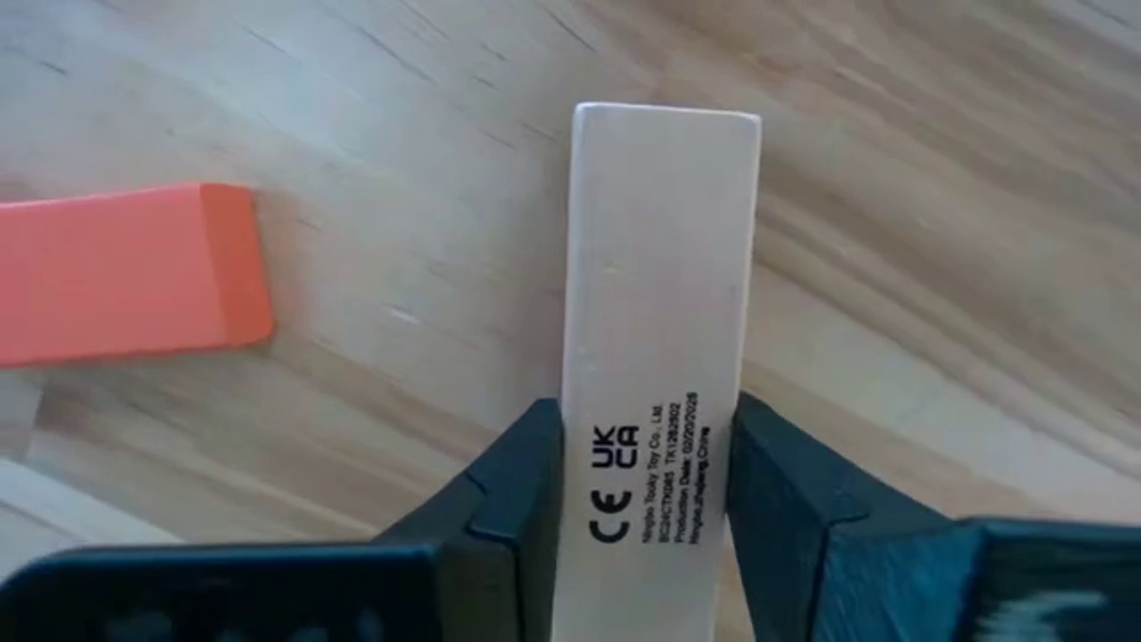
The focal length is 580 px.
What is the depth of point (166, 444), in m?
0.120
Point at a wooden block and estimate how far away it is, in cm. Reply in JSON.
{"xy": [664, 166], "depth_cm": 8.6}
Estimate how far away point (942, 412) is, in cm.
11.1
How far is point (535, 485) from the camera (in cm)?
7.1
